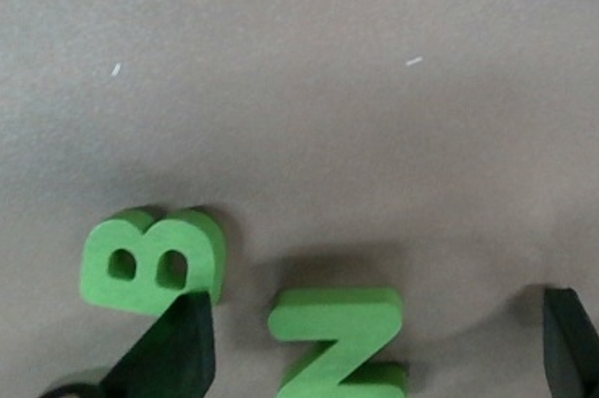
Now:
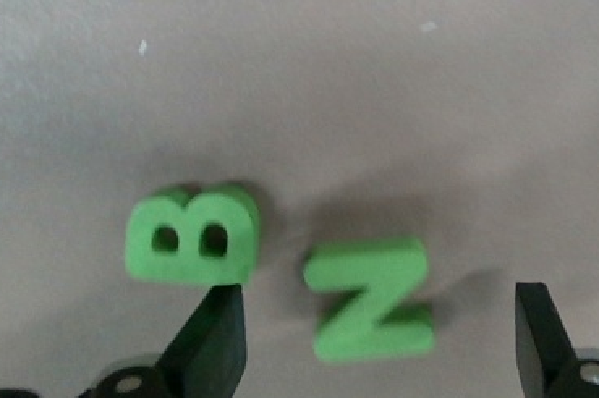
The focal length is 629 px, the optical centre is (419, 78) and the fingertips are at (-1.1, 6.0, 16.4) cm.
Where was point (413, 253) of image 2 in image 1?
[388, 307]
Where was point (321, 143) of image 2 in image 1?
[295, 178]
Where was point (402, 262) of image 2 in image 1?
[375, 316]
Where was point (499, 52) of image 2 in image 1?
[490, 92]
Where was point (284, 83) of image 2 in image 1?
[259, 112]
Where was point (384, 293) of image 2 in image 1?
[353, 347]
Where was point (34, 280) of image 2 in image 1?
out of view
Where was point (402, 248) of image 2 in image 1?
[376, 301]
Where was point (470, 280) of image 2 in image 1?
[450, 340]
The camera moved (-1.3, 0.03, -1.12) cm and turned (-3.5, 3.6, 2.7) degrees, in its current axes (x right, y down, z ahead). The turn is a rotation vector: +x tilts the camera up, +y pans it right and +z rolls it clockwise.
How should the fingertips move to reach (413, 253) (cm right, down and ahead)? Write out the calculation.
Match in image 1: (388, 307)
Lens distortion: small
Corrected for the turn = (388, 307) rotated by (3.5, -3.6, -2.7) degrees = (359, 267)
Disparity in x = 359 − 413 = -54 px
Pixels from centre = 359 − 419 = -60 px
Depth = (focal length × move right − pixels from centre × move ahead) ÷ disparity = (629 × (-1.3) − (-60) × (-1.12)) ÷ (-54) = (-817.7 − 67.2) ÷ (-54) = -884.9 ÷ (-54) = 16.4 cm
Right of the camera = (x − centre x) × depth ÷ focal length = (413 − 419) × 16.4 ÷ 629 = -0.2 cm
Down from the camera = (y − centre y) × depth ÷ focal length = (253 − 78) × 16.4 ÷ 629 = 4.6 cm
Offset = (right, down, depth) − fingertips = (-0.2, 4.6, 16.4) − (-1.1, 6.0, 16.4) = (0.9, -1.4, 0.0) cm
Between the fingers? maybe
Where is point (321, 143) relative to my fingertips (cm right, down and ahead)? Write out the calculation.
Match in image 1: (295, 178)
Lens distortion: small
Corrected for the turn = (295, 178) rotated by (3.5, -3.6, -2.7) degrees = (259, 147)
Disparity in x = 259 − 321 = -62 px
Pixels from centre = 259 − 419 = -160 px
Depth = (focal length × move right − pixels from centre × move ahead) ÷ disparity = (629 × (-1.3) − (-160) × (-1.12)) ÷ (-62) = (-817.7 − 179.2) ÷ (-62) = -996.9 ÷ (-62) = 16.1 cm
Right of the camera = (x − centre x) × depth ÷ focal length = (321 − 419) × 16.1 ÷ 629 = -2.5 cm
Down from the camera = (y − centre y) × depth ÷ focal length = (143 − 78) × 16.1 ÷ 629 = 1.7 cm
Offset = (right, down, depth) − fingertips = (-2.5, 1.7, 16.1) − (-1.1, 6.0, 16.4) = (-1.4, -4.3, -0.3) cm
Between the fingers? no
